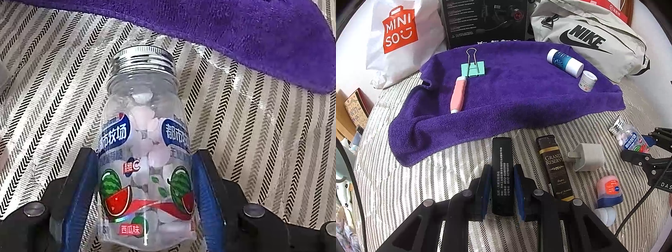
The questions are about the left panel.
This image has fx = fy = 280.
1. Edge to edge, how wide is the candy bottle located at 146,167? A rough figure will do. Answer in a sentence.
That'd be about 3 centimeters.
